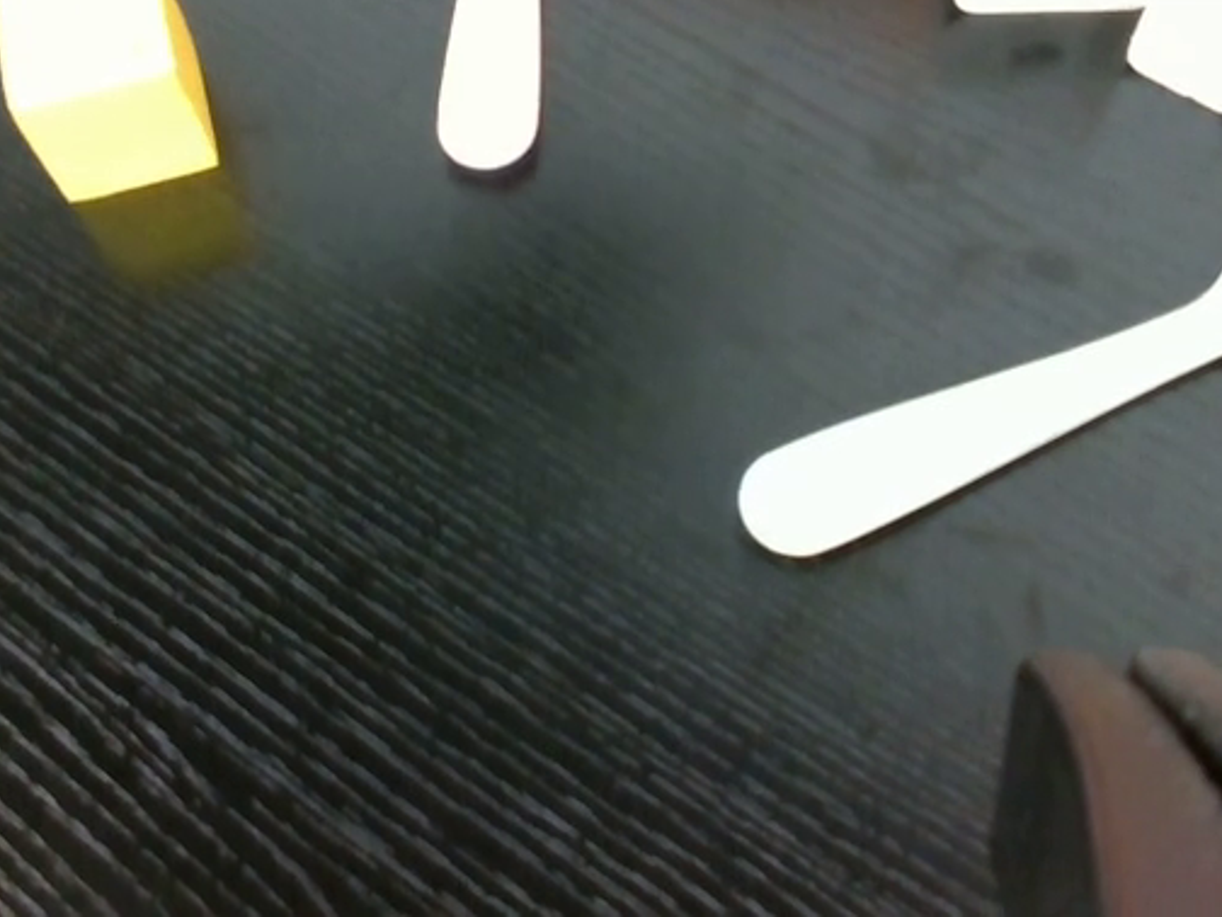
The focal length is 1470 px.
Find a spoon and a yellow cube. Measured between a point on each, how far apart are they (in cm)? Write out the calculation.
Spoon: pixel (835, 486), depth ~ 29.3 cm
Yellow cube: pixel (103, 73), depth ~ 31.2 cm
Difference across the image ~ 17.3 cm
Depth difference = 31.2 - 29.3 = 1.9 cm
Straight-line distance = sqrt(difference across the image**2 + depth difference**2) = sqrt(17.3**2 + 1.9**2) = 17.4 cm
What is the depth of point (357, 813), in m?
0.091
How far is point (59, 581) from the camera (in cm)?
29.9
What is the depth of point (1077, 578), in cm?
28.6
